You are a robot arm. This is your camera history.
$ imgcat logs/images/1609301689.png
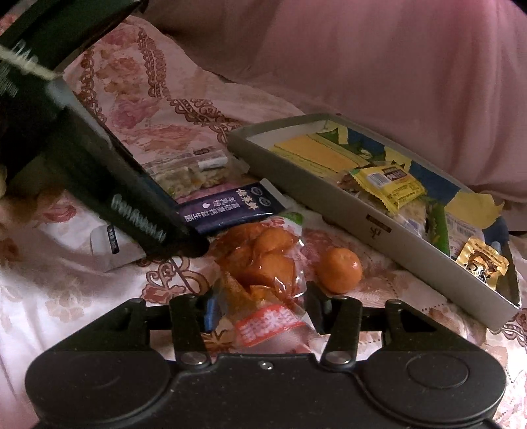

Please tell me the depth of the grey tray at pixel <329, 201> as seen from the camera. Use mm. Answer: Around 210 millimeters.
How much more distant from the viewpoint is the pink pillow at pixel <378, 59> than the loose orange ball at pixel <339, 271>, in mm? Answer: Around 270 millimeters.
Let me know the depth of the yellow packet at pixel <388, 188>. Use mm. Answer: Around 206 millimeters.
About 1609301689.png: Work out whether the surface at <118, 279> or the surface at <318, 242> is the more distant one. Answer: The surface at <318, 242>.
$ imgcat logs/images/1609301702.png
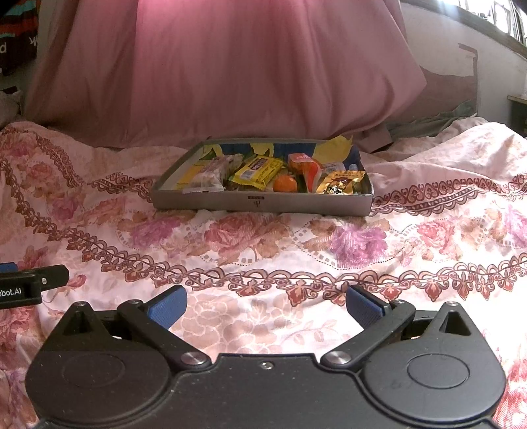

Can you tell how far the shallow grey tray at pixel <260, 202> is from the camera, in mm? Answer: Around 349 millimeters.
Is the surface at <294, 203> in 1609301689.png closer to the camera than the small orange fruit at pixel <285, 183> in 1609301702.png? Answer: Yep.
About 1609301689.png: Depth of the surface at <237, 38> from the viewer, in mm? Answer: Around 645 millimeters.
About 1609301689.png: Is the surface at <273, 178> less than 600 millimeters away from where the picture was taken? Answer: Yep.
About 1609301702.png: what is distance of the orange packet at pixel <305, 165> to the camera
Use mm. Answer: Around 338 millimeters.
